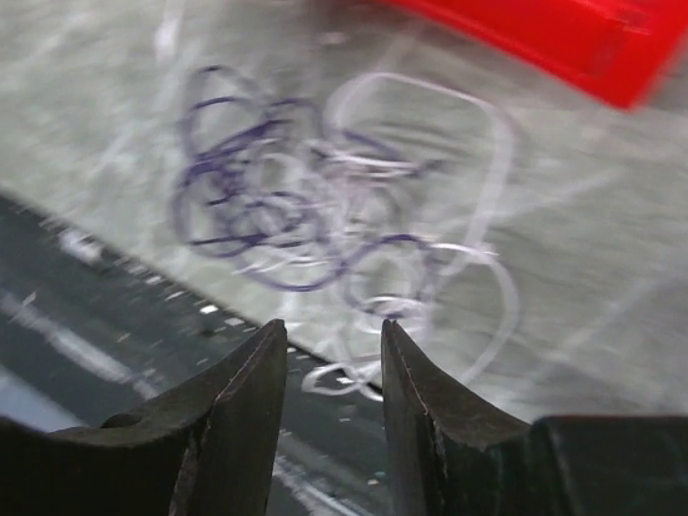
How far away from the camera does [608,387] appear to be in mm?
179

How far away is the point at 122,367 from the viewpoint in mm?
284

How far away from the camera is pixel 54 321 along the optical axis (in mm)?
303

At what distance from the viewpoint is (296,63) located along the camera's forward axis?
0.692 feet

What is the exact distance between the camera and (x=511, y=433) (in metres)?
0.066

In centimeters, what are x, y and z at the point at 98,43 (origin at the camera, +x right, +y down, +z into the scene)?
(-12.7, -11.1, 25.6)

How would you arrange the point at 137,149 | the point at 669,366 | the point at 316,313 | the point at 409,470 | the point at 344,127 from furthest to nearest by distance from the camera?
the point at 137,149, the point at 316,313, the point at 344,127, the point at 669,366, the point at 409,470

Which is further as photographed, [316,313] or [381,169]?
[316,313]

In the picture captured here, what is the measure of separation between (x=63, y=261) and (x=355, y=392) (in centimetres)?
19.5

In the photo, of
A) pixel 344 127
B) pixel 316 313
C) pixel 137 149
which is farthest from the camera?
pixel 137 149

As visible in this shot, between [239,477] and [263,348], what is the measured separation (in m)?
0.031

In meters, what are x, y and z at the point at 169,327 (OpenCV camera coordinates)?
(-0.094, 0.038, 0.266)

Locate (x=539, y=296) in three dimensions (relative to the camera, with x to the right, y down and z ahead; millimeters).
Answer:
(74, 14, 184)

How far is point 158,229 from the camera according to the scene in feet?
0.851

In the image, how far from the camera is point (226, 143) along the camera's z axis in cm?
23.2

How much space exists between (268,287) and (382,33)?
122 mm

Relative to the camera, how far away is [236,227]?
23.8 cm

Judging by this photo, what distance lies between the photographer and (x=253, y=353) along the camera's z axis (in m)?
0.112

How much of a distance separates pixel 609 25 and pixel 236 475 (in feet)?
0.447

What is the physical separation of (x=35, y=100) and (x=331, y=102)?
7.43 inches

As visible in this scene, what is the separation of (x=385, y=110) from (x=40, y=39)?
0.207m

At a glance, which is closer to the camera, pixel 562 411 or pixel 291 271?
pixel 562 411

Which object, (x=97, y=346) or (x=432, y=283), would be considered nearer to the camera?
(x=432, y=283)
